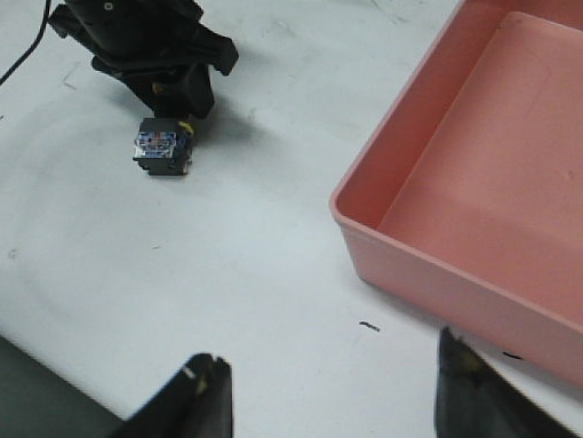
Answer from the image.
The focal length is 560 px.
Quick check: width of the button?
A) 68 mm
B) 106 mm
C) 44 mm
C
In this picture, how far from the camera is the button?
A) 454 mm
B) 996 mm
A
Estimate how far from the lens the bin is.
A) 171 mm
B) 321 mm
B
